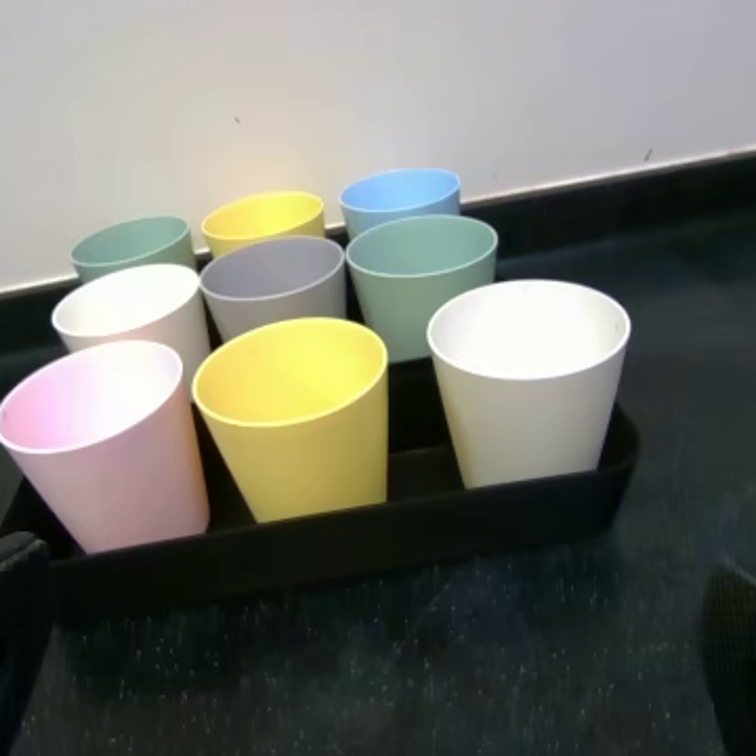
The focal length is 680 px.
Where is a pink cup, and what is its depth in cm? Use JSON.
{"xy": [108, 446], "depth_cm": 24.5}
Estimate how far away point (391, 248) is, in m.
0.354
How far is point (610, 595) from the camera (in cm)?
25.7
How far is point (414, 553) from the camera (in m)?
0.274
